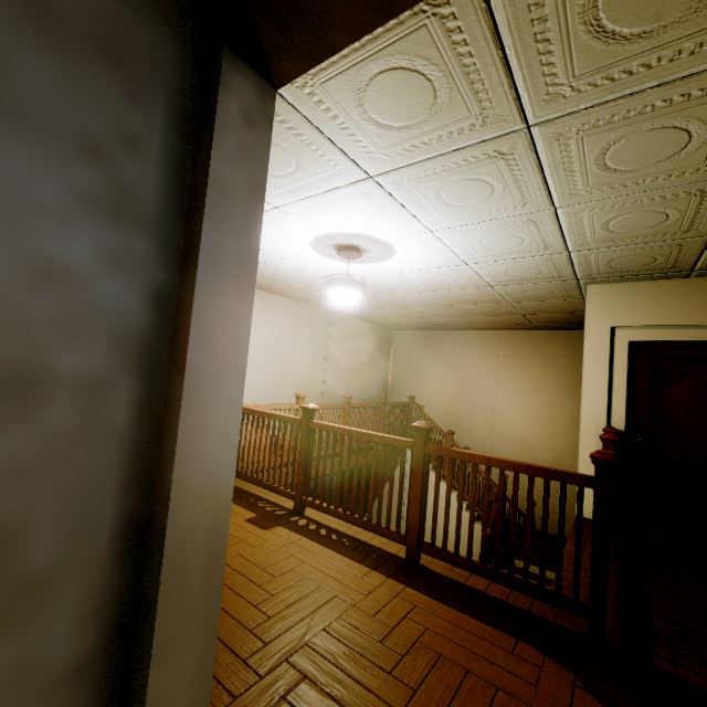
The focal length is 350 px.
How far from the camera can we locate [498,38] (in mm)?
1408

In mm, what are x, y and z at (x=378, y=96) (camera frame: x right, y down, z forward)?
(123, -1275, 1755)

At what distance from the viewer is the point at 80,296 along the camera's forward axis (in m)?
0.64

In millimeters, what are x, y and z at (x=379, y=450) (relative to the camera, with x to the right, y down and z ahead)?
(511, 1904, 6965)

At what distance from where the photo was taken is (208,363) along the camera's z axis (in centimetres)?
77

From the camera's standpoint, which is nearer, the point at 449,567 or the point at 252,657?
the point at 252,657

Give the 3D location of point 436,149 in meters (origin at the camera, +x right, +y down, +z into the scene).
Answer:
(0.50, -1.22, 2.11)

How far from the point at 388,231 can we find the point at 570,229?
155 cm

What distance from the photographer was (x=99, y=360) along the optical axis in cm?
67

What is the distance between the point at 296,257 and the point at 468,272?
2127mm

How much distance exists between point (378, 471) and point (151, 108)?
822cm

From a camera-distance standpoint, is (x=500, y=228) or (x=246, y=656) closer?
(x=246, y=656)

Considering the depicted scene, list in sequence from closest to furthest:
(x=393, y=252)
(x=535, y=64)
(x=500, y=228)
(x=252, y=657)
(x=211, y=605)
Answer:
(x=211, y=605) → (x=535, y=64) → (x=252, y=657) → (x=500, y=228) → (x=393, y=252)

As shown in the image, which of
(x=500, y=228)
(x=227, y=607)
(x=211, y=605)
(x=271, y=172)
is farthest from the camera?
(x=500, y=228)

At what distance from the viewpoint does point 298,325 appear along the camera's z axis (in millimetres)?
7152

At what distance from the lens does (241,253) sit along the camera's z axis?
83cm

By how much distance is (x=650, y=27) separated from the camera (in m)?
1.32

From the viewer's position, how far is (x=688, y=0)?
4.00ft

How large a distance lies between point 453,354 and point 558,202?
659 cm

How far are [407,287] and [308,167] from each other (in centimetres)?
311

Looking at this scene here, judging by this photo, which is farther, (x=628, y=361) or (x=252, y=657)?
(x=628, y=361)

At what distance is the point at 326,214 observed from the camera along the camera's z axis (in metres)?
3.11

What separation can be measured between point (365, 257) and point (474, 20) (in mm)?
2838
